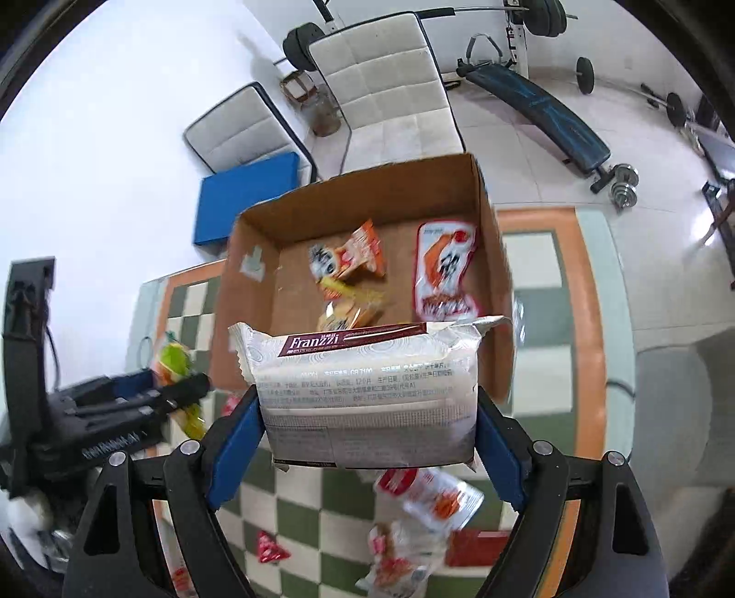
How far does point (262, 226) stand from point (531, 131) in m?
1.53

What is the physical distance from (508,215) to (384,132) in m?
0.77

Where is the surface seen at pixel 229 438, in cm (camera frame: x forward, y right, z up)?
(7.9, -4.5, -4.1)

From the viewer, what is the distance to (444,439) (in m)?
0.09

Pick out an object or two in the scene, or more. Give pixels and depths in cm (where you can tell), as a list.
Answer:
- white Franzzi biscuit pack (368, 391): 9.5 cm
- box (487, 221)

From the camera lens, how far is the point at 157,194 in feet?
2.42

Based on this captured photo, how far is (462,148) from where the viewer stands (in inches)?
28.77

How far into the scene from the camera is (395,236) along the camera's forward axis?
37.8cm

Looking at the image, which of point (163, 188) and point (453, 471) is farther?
point (163, 188)

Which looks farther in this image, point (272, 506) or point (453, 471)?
point (272, 506)

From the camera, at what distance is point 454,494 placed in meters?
0.27

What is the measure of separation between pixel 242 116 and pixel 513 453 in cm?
110.8

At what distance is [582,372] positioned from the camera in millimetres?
251

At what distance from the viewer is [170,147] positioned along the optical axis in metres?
0.74

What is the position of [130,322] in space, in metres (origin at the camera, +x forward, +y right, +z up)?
(0.670, -0.751, -0.030)

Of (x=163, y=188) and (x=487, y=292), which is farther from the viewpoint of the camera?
(x=163, y=188)

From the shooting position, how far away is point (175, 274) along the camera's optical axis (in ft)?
2.00

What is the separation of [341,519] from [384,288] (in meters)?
0.32
